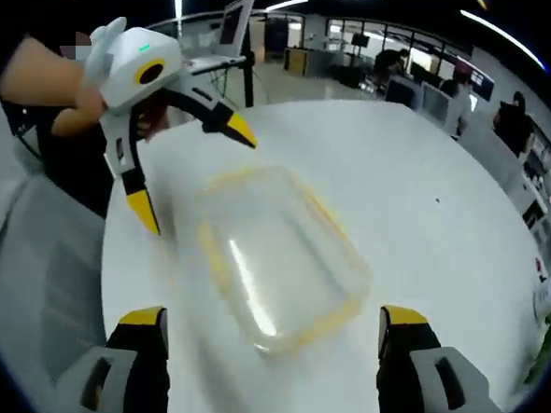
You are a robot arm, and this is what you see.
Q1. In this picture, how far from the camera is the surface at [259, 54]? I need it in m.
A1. I'd estimate 4.495 m.

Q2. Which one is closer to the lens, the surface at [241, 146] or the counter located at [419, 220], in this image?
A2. The counter located at [419, 220], it seems.

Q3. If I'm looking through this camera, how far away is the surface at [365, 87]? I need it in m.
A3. The camera is 3.860 m from the surface at [365, 87].

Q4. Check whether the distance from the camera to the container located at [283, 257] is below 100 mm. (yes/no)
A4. no

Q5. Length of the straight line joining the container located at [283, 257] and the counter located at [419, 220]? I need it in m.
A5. Around 0.243 m.

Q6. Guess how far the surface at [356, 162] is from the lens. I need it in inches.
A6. About 14.3 in from the camera.

